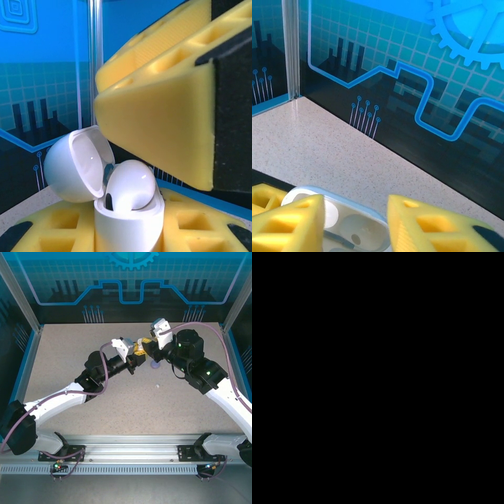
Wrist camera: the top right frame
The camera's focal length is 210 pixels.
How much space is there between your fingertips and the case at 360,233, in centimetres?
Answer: 2.2 centimetres.
